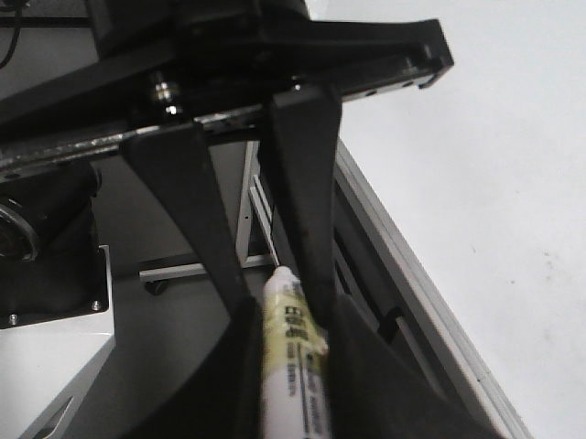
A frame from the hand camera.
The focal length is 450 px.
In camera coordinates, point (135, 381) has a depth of 114.5 cm.
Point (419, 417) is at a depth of 6.4 cm.
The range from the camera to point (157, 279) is 130.6 cm.
